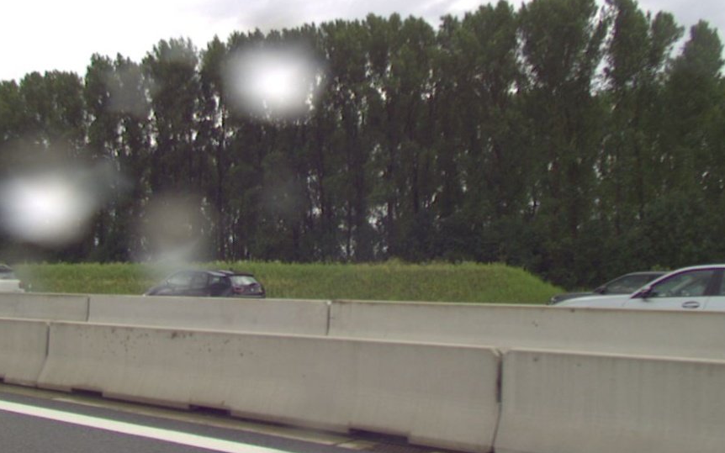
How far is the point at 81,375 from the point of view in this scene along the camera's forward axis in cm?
950

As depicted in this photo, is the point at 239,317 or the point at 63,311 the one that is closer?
the point at 239,317

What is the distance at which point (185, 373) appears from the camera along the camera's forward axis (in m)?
8.65

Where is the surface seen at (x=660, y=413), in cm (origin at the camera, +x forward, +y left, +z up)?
(609, -201, -126)

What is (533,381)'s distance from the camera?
6.63 m

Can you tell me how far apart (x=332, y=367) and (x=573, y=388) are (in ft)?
7.05

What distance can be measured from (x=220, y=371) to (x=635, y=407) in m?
3.98

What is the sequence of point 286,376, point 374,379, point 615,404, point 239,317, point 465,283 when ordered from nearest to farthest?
point 615,404 → point 374,379 → point 286,376 → point 239,317 → point 465,283

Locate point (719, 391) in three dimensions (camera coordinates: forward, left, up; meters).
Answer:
(5.93, -2.33, -1.07)

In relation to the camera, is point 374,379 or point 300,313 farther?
point 300,313

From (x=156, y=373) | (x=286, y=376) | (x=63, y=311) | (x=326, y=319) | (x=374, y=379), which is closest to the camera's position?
(x=374, y=379)

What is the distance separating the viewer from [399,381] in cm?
722

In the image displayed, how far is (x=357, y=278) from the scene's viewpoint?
2151 inches

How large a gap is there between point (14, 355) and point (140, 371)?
8.14ft

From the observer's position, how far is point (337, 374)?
24.9ft

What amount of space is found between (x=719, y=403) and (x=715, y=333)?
4.53 metres

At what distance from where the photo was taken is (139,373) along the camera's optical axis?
29.5ft

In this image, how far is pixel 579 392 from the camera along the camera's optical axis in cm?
643

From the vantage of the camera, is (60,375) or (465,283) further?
(465,283)

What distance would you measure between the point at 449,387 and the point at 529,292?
4112 cm

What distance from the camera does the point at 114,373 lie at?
30.1 ft

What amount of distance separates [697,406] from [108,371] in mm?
6112

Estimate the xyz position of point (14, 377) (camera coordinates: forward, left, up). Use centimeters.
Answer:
(1015, 442, -188)
